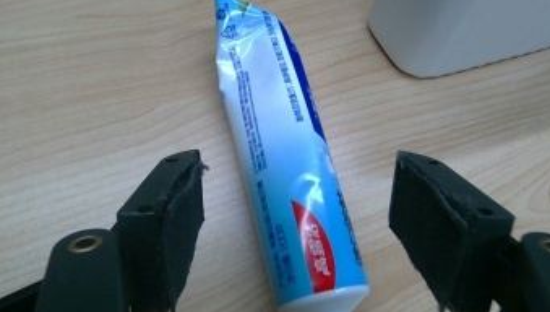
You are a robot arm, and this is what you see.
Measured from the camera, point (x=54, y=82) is 8.2 inches away.
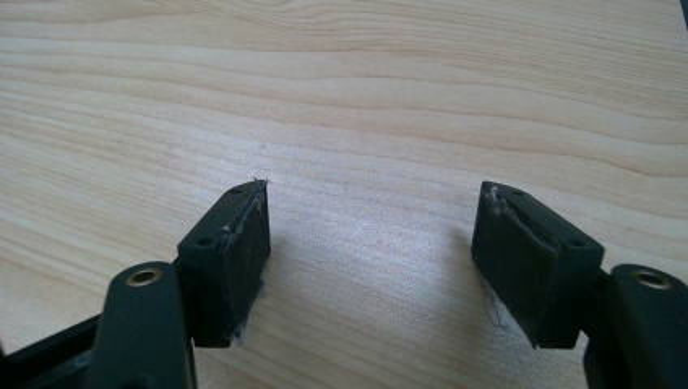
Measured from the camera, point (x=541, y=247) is 2.5 inches away.
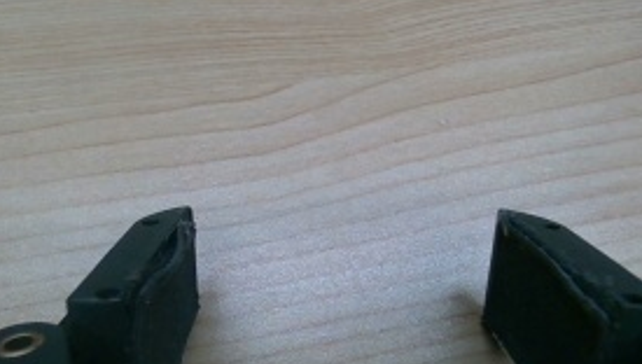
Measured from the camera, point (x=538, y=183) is 4.9 inches away.
